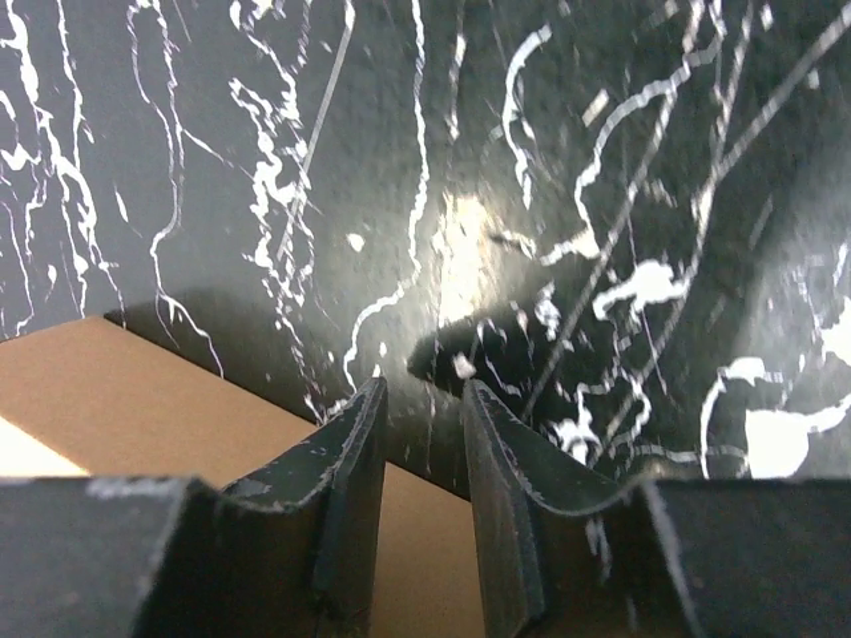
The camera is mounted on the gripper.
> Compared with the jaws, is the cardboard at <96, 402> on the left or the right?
From what I can see, left.
